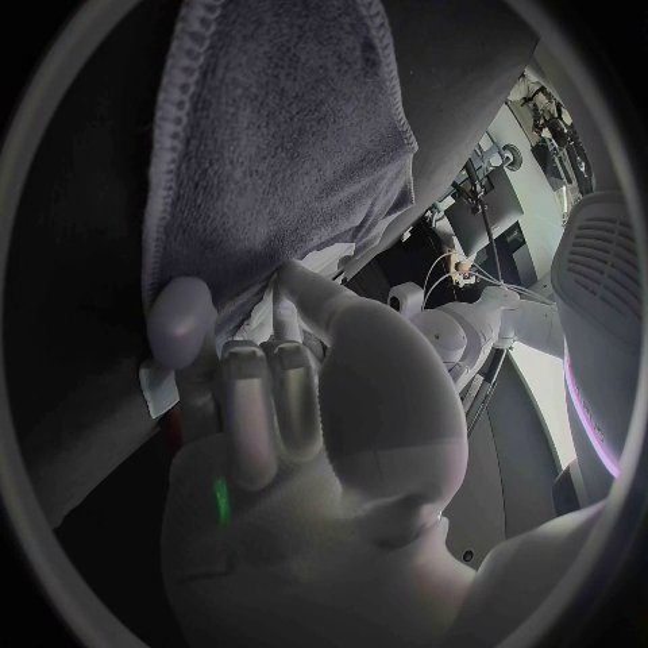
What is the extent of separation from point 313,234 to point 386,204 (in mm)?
106

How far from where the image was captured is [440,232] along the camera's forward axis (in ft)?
3.762

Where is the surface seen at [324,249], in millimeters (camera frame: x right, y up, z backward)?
(6, 54, -159)

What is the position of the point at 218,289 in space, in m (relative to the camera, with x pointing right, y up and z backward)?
(-0.051, 0.014, -0.085)

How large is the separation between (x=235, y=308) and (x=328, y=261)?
113 millimetres

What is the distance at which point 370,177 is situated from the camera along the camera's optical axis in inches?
3.57

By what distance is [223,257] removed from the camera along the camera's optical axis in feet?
0.224

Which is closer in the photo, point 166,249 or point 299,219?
point 166,249

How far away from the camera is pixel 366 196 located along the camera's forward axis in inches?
4.33

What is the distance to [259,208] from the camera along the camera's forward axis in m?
0.062

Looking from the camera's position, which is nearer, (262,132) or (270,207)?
(262,132)

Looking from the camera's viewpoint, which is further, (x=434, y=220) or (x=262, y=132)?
(x=434, y=220)

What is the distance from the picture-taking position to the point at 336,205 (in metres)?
0.099

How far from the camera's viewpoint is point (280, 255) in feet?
0.342

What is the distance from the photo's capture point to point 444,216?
977 millimetres

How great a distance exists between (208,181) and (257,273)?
6.3 cm

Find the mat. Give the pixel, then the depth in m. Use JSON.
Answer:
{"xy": [284, 137], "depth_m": 0.043}

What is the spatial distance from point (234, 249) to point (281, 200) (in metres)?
0.026
